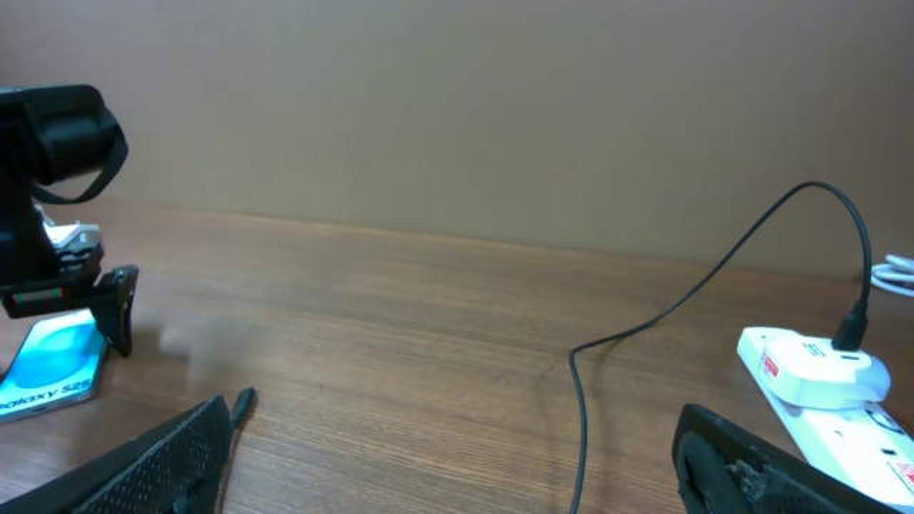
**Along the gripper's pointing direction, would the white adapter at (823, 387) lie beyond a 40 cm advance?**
no

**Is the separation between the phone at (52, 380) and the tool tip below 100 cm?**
yes

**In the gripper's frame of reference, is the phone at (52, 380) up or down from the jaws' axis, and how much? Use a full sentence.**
In the gripper frame, the vertical correction needed to align with the phone at (52, 380) is 17.5 cm down.

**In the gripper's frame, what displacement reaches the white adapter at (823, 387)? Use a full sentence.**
In the end effector's own frame, reaching the white adapter at (823, 387) takes a move of 24.6 cm to the right, 13.6 cm down and 17.2 cm forward.

